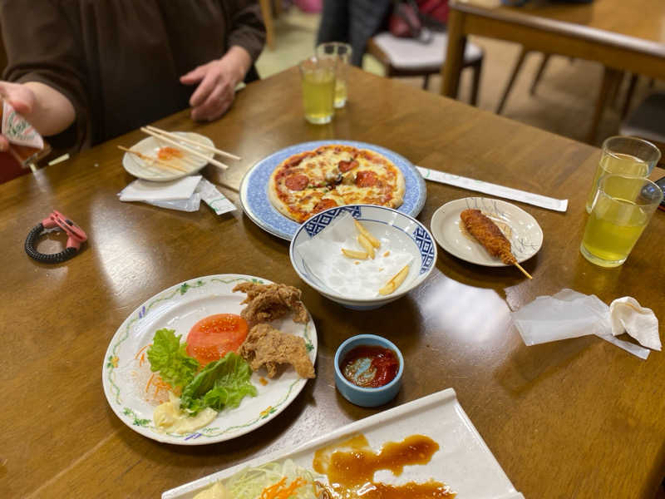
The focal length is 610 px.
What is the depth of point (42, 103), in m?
0.986
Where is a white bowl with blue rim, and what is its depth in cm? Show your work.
Location: (380, 229)
Endpoints: (288, 251), (435, 248)
Size in the image = √((435 − 288)² + (251 − 248)²) = 147 px
True size ≈ 17.9 cm
Distance from the camera = focal length × true size ÷ size in the image = 610 × 17.9 ÷ 147 = 74.3 cm
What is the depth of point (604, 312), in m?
0.700
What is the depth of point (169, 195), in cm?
90.1
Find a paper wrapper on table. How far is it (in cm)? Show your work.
Location: (492, 190)
Endpoints: (419, 171), (567, 206)
Size in the image = √((567 − 419)² + (206 − 171)²) = 152 px
True size ≈ 22.4 cm
Distance from the camera = focal length × true size ÷ size in the image = 610 × 22.4 ÷ 152 = 89.9 cm
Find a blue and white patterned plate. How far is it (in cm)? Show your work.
Location: (287, 225)
Endpoints: (240, 195), (420, 174)
Size in the image = √((420 − 240)² + (195 − 174)²) = 181 px
True size ≈ 25.9 cm
Distance from the camera = focal length × true size ÷ size in the image = 610 × 25.9 ÷ 181 = 87.3 cm
